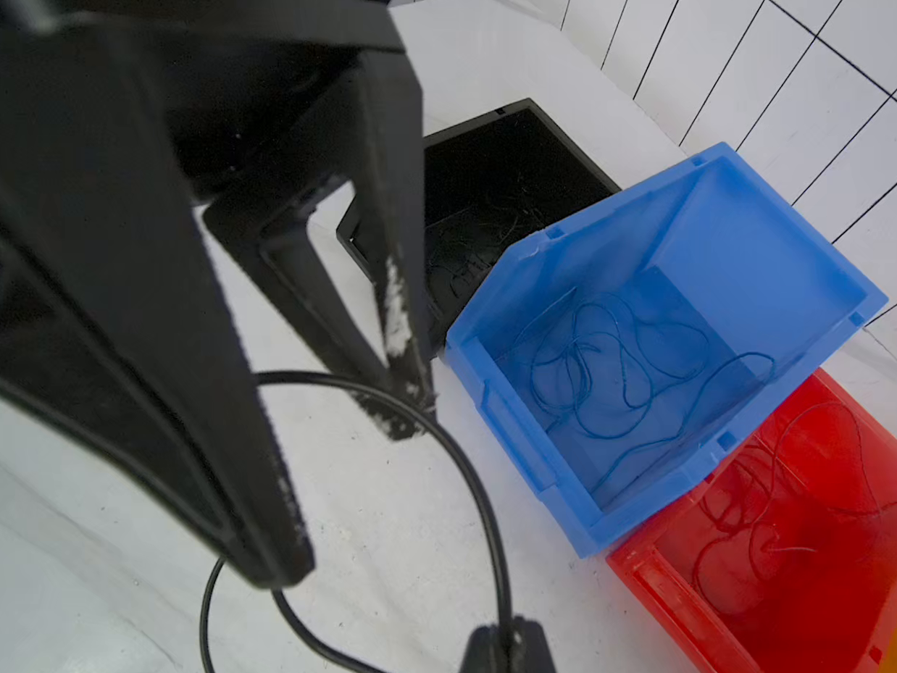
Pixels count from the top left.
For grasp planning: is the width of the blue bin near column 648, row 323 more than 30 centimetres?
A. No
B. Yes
A

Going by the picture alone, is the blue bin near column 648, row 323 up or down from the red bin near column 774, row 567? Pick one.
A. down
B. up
B

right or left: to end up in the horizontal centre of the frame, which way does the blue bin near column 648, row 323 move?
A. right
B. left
B

